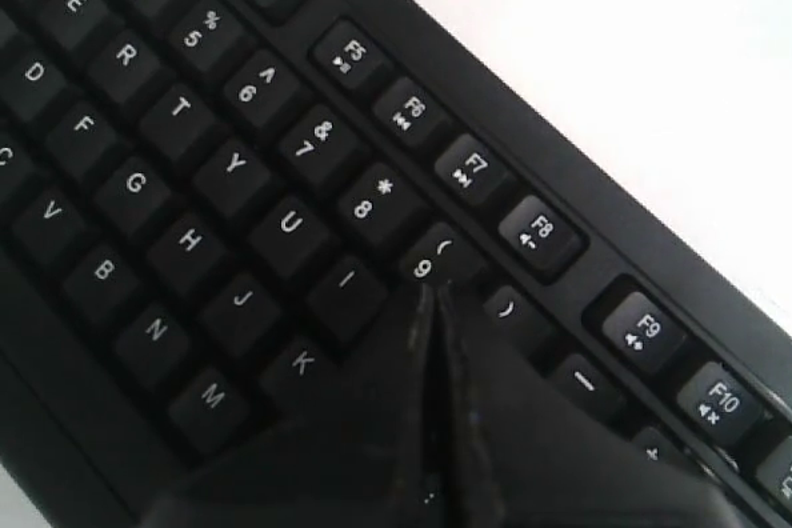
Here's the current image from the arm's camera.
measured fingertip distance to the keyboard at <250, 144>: 3 inches.
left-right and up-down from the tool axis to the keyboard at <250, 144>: Left by 2 inches, up by 1 inch.
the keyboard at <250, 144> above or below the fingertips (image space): Above.
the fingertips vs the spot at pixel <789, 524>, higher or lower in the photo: Higher.
